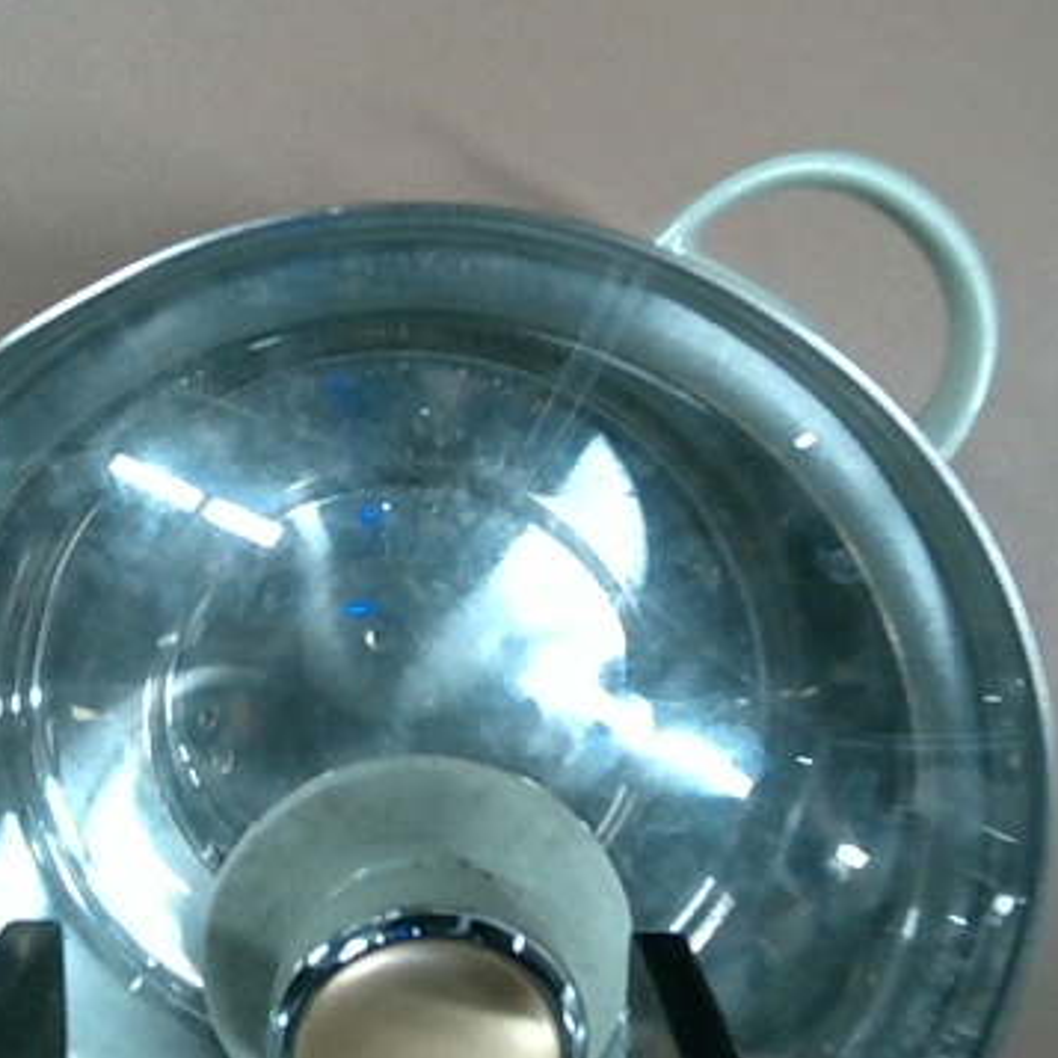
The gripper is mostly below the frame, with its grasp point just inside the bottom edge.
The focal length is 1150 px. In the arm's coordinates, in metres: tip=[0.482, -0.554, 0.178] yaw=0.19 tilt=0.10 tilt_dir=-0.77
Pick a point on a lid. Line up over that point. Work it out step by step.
Lid: pixel (484, 487)
Where the gripper would land: (346, 1007)
Error right in the image ≈ 0.037 m
Error up in the image ≈ 0.060 m
Image right, in the arm's axes = (cos(yaw), sin(yaw)) = (cos(0.19), sin(0.19)) = (0.982, 0.189)
Image up, in the arm's axes = (-sin(yaw), cos(yaw)) = (-0.189, 0.982)
Move = error right * image right + error up * image up = 0.037 * (0.982, 0.189) + 0.060 * (-0.189, 0.982) = (0.025, 0.066) m
New position = tip + move = (0.482, -0.554) + (0.025, 0.066) = (0.507, -0.488) m
Distance to move = sqrt(0.025^2 + 0.066^2) = 0.071 m
Lined up to begin with (within 0.02 m)? 0.071 >= 0.02, so no
